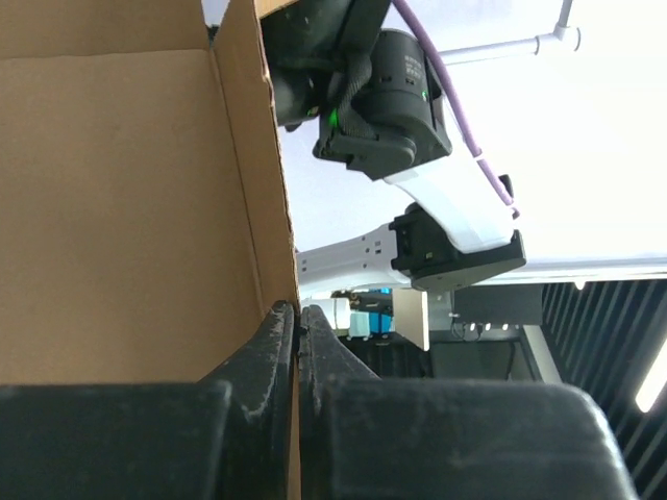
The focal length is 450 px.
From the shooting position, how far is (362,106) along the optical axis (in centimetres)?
26.2

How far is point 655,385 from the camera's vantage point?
296.2 centimetres

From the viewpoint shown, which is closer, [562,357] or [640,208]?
[640,208]

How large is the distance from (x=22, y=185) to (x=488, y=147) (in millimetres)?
793

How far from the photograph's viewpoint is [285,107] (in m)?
0.249

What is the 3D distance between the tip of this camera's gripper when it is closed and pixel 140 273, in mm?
74

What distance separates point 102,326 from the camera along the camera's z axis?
0.170 metres

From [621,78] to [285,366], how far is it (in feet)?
2.846

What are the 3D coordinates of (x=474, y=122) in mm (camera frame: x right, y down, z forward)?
(245, -223, 806)

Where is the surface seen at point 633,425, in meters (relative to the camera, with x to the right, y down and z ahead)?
(2.045, 1.204, 3.202)

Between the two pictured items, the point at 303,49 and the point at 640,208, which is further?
the point at 640,208

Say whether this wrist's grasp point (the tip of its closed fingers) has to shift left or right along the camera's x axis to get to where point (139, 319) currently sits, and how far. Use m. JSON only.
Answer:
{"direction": "left", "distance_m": 0.065}

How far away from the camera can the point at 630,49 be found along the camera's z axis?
725 mm

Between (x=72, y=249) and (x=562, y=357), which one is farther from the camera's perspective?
(x=562, y=357)

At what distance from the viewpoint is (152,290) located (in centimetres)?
17.9

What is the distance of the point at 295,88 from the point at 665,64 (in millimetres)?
754

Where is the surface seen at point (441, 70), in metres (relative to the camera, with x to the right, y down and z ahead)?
(0.069, -0.116, 0.295)

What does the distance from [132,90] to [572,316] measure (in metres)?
4.022

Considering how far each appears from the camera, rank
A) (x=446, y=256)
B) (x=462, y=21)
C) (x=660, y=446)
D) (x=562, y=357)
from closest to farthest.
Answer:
(x=446, y=256) < (x=462, y=21) < (x=660, y=446) < (x=562, y=357)

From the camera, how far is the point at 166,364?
17.3 cm

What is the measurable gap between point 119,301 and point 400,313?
131.5cm

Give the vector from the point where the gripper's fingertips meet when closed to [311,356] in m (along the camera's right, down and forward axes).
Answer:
(0.009, 0.003, -0.057)

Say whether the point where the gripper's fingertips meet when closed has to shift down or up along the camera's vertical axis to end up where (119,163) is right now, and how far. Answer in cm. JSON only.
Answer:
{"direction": "up", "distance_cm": 5.5}

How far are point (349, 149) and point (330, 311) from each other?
0.763m

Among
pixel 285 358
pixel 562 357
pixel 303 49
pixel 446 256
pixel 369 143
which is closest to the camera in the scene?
pixel 285 358

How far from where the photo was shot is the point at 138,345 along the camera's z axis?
0.564ft

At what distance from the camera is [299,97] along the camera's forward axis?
252 mm
